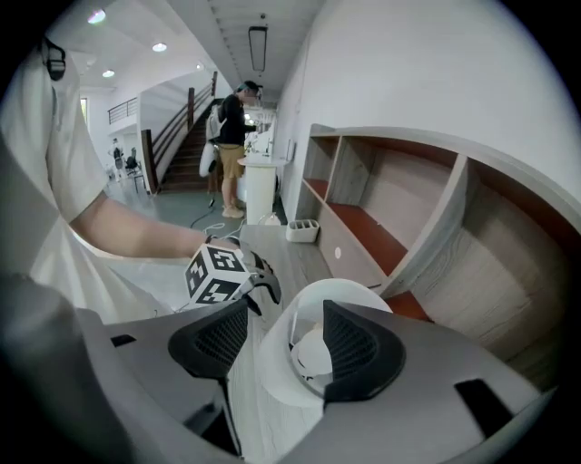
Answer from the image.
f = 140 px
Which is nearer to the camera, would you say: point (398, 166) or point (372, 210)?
point (398, 166)

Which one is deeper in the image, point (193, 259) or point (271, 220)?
point (271, 220)

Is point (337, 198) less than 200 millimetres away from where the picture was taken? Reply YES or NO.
NO

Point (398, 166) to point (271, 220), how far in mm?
roughly 919 millimetres

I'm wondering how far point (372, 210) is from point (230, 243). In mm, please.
roughly 421 millimetres

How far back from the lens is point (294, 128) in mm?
roughly 1383 millimetres

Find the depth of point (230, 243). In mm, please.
roughly 273 millimetres

